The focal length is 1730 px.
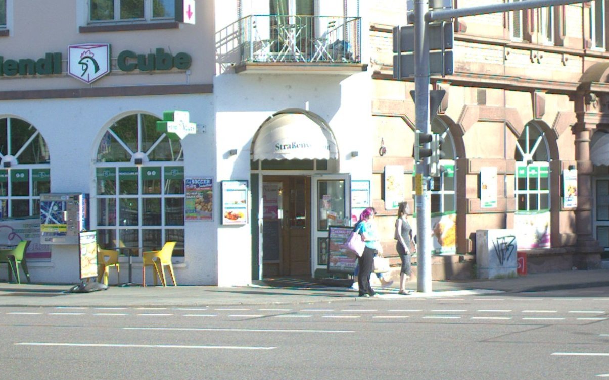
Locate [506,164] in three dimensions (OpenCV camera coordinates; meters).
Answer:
(4.41, -0.55, 37.84)

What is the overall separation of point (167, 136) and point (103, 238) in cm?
713

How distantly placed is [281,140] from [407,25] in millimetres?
3796

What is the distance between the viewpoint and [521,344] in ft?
58.7

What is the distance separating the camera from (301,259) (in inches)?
1419

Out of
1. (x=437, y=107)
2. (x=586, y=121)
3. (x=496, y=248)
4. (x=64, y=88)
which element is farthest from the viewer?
(x=586, y=121)

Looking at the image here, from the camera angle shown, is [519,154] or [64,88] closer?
[64,88]

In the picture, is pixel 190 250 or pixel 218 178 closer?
pixel 218 178

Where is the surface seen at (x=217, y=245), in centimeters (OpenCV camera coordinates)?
(-170, 108, 3376)

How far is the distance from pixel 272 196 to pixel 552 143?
906cm

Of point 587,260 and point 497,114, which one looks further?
point 587,260

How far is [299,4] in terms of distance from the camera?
34290mm

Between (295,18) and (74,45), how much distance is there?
4.53 meters

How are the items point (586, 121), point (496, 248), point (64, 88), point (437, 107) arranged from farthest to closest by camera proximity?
point (586, 121) → point (496, 248) → point (64, 88) → point (437, 107)

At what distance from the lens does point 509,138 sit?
38.0 m

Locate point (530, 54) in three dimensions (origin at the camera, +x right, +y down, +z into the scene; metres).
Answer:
(5.12, -3.05, 39.11)

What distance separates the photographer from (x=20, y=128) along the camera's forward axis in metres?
37.2

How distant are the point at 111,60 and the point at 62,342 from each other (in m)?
16.4

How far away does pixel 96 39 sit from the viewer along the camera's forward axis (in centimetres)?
3477

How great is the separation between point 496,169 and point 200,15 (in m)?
8.09

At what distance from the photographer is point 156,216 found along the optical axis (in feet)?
113

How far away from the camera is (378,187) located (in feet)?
112

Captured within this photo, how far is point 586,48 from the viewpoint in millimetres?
40745
